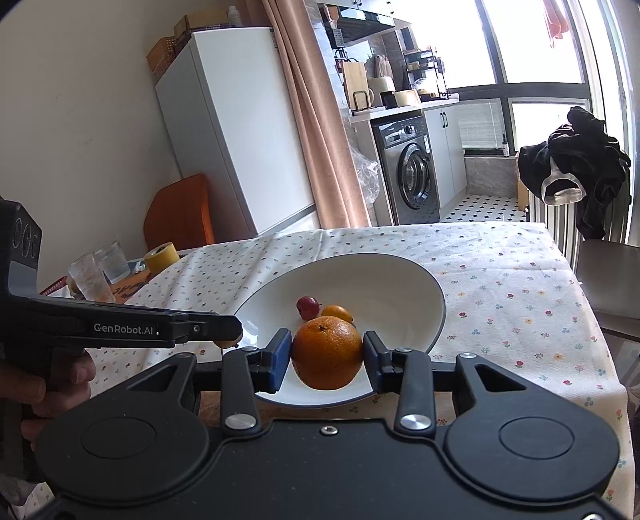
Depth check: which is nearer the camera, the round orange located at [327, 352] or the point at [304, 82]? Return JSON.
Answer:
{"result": "round orange located at [327, 352]"}
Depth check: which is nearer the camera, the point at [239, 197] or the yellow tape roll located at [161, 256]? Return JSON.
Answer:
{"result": "yellow tape roll located at [161, 256]"}
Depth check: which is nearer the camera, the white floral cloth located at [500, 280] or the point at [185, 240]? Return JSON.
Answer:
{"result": "white floral cloth located at [500, 280]"}
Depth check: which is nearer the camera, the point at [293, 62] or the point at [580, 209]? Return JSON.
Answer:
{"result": "point at [580, 209]"}
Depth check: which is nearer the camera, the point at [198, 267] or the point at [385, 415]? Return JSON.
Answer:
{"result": "point at [385, 415]"}
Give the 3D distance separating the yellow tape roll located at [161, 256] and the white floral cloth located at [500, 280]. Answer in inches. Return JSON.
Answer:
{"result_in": 25.3}
